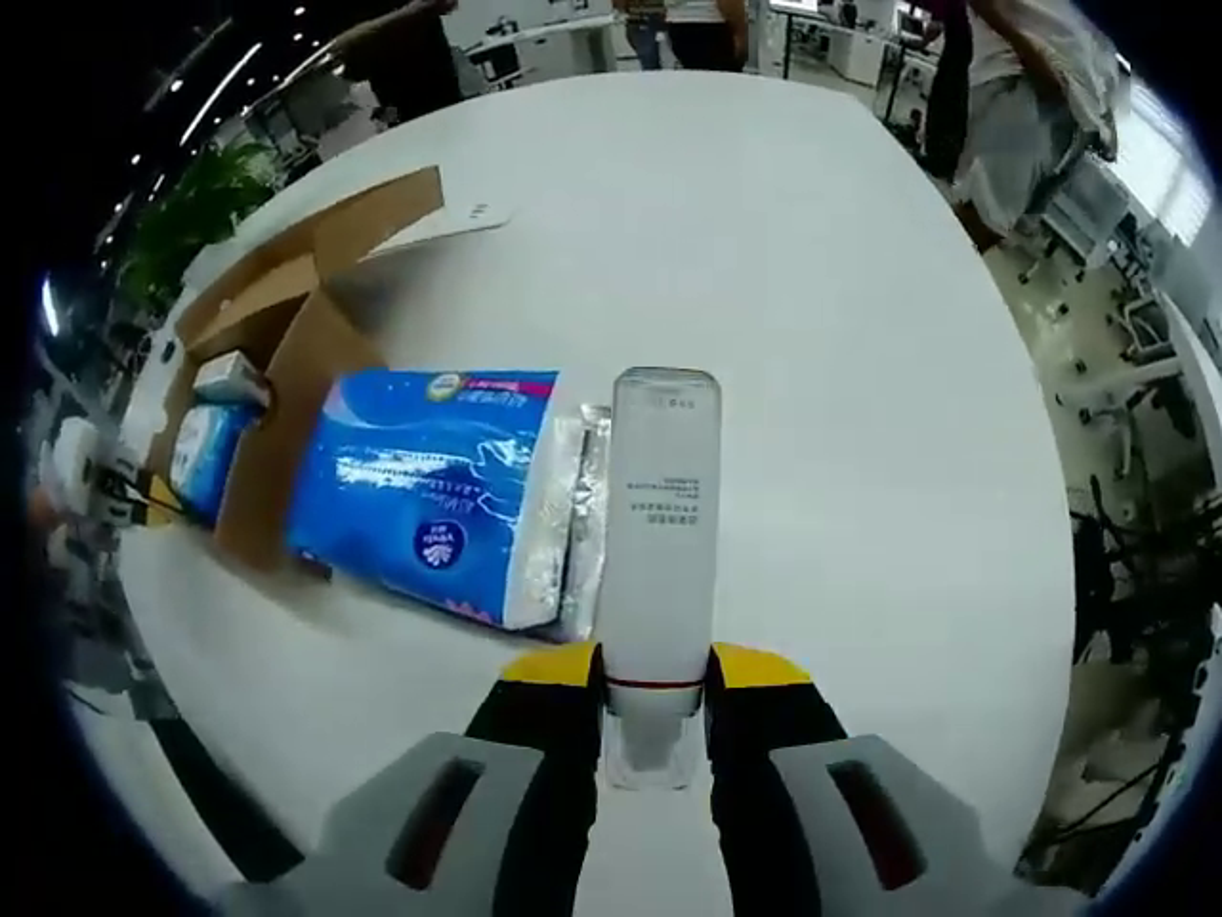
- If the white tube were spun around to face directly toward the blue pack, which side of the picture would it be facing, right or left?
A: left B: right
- A
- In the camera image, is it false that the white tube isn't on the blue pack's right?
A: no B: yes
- B
